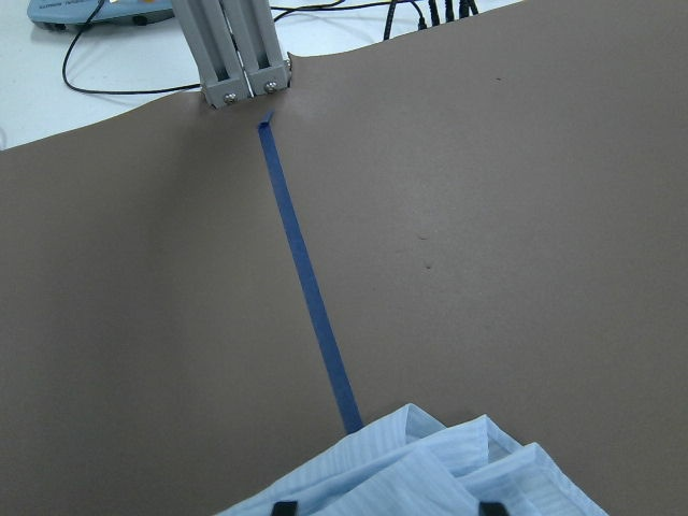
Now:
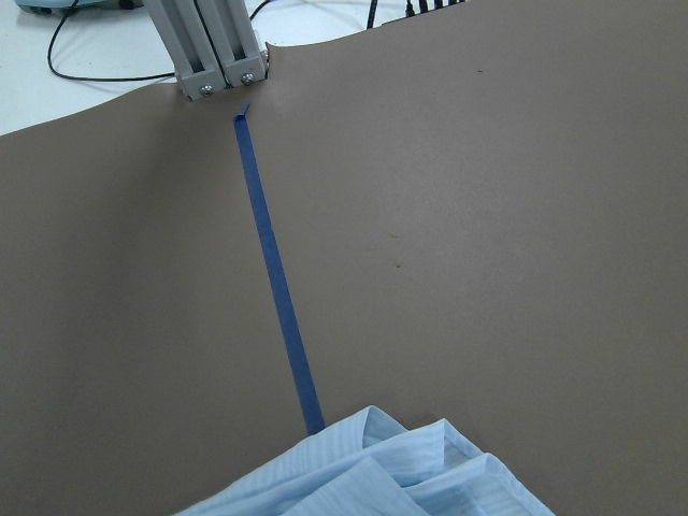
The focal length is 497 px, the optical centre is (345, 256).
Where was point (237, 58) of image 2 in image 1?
[261, 67]
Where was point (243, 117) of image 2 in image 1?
[267, 125]
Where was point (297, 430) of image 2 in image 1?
[335, 430]
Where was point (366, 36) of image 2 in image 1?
[384, 46]
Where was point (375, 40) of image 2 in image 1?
[394, 50]
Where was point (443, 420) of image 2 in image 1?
[484, 416]
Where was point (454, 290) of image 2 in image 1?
[485, 290]
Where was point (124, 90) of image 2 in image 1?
[141, 102]
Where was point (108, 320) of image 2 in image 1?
[139, 324]
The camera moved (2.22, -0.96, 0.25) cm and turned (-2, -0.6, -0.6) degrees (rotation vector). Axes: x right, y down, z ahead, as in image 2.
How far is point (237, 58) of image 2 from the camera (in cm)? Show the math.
Same point in image 1: (261, 67)
Lens distortion: small
With the camera's turn undone = (261, 67) rotated by (2, 0.6, 0.6) degrees = (267, 46)
Parallax in x = 267 - 237 = 30 px
Pixels from centre = 267 - 345 = -78 px
Depth = (focal length * move right - pixels from centre * move ahead) / parallax = (497 * 2.22 - (-78) * 0.25) / 30 = (1103.34 - (-19.5)) / 30 = 1122.84 / 30 = 37.4 cm
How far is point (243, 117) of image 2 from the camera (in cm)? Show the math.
Same point in image 1: (267, 125)
Lens distortion: small
With the camera's turn undone = (267, 125) rotated by (2, 0.6, 0.6) degrees = (273, 106)
Parallax in x = 273 - 243 = 30 px
Pixels from centre = 273 - 345 = -72 px
Depth = (focal length * move right - pixels from centre * move ahead) / parallax = (497 * 2.22 - (-72) * 0.25) / 30 = (1103.34 - (-18)) / 30 = 1121.34 / 30 = 37.4 cm
